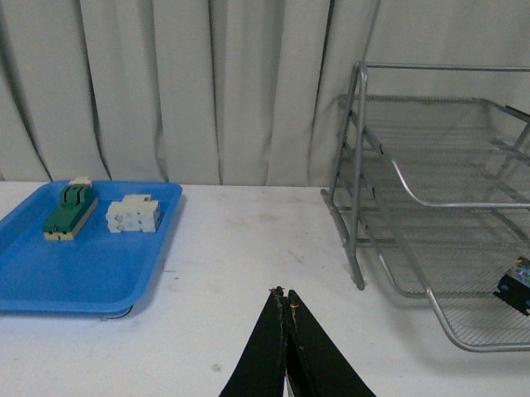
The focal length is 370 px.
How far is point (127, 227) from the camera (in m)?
0.599
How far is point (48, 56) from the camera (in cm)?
60.6
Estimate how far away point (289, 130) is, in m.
0.668
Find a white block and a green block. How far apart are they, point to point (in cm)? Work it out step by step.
White block: pixel (134, 214), depth ~ 58.6 cm
Green block: pixel (70, 210), depth ~ 60.8 cm
Offset in the image plane ~ 11.3 cm
Depth offset = 60.8 - 58.6 = 2.2 cm
Distance = sqrt(offset in the image plane**2 + depth offset**2) = sqrt(11.3**2 + 2.2**2) = 11.5 cm
